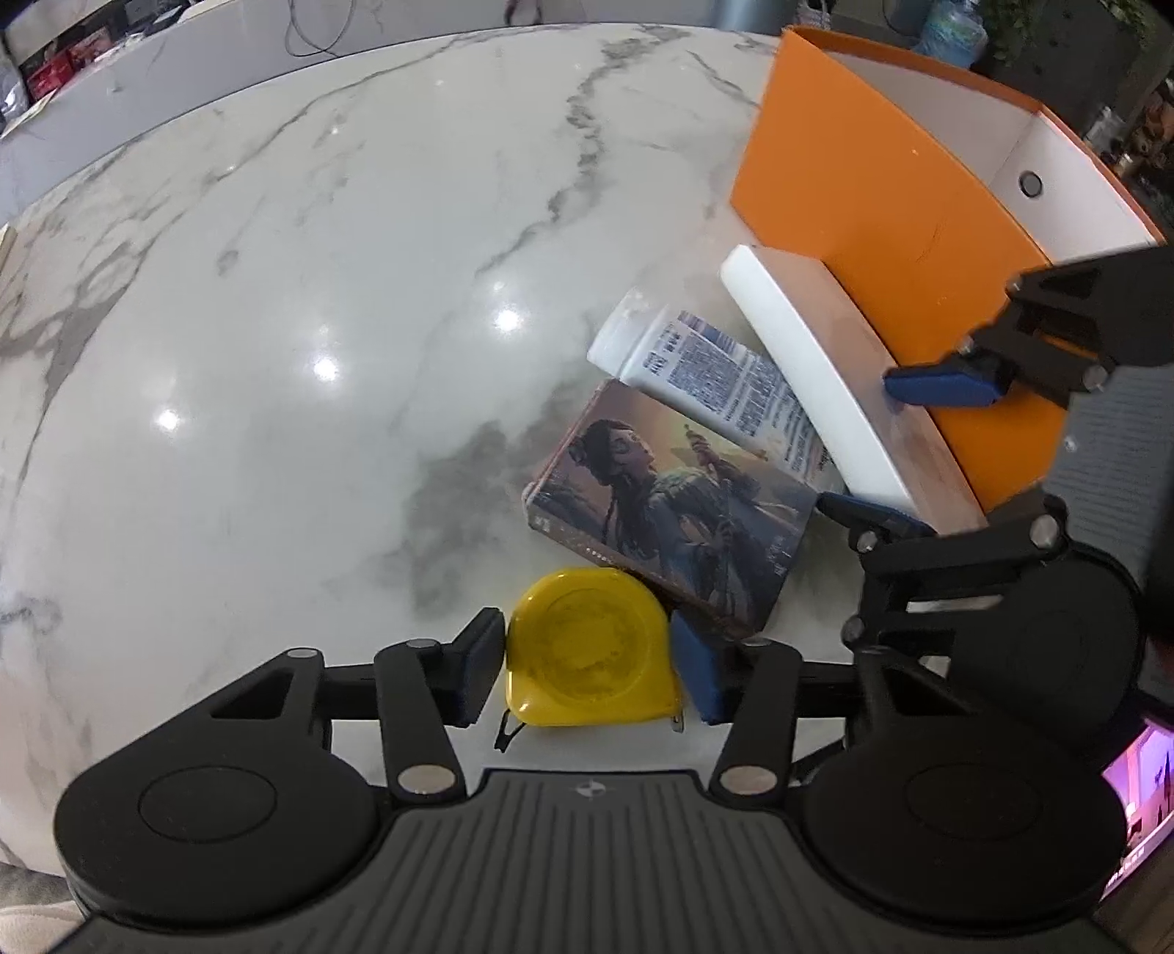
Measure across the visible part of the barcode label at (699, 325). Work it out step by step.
Actual size ~ 2.6 cm
Opposite edges: (680, 312), (735, 349)
Size in the image = sqrt((735 - 680)**2 + (349 - 312)**2) = 66 px
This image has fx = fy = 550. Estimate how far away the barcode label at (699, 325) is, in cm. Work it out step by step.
Distance = focal length * actual size / size in the image = 550 * 2.6 / 66 = 21.7 cm
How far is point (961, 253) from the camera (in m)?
0.154
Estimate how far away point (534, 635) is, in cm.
14.8
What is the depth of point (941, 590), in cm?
12.0
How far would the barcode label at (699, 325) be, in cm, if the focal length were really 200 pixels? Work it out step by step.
Distance = focal length * actual size / size in the image = 200 * 2.6 / 66 = 7.9 cm
